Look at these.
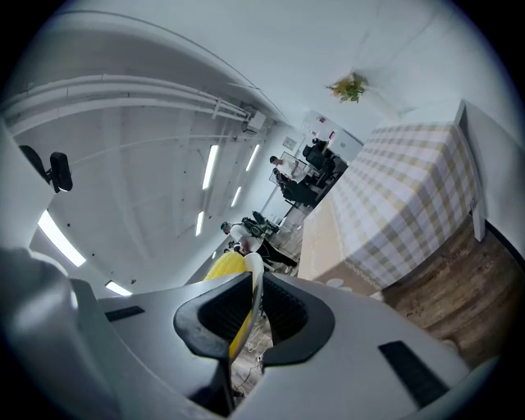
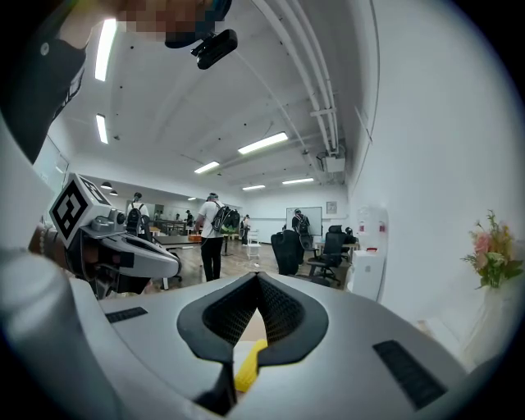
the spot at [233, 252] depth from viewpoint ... 13.8 feet
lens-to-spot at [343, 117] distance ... 6.6 feet
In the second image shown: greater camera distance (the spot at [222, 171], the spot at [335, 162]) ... the spot at [222, 171]
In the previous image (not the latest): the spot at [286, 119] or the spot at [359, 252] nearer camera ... the spot at [359, 252]
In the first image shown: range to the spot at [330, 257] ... 1.4 feet
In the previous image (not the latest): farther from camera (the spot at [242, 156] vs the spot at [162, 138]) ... the spot at [242, 156]
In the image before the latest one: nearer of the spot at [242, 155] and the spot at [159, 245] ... the spot at [159, 245]
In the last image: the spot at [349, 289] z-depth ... 3.3 feet
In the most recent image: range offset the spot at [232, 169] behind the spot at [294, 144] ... 5.2 feet
